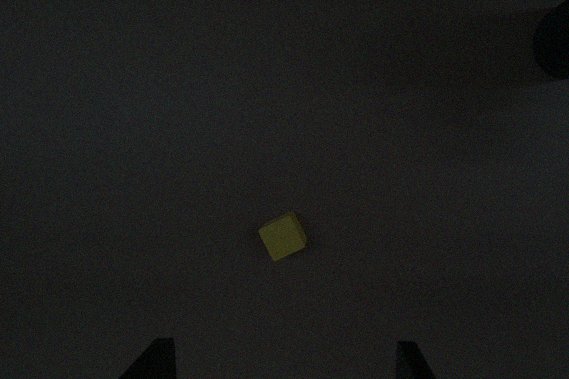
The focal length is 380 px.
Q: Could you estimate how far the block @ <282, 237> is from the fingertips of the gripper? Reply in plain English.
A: The block @ <282, 237> is 35 centimeters away.
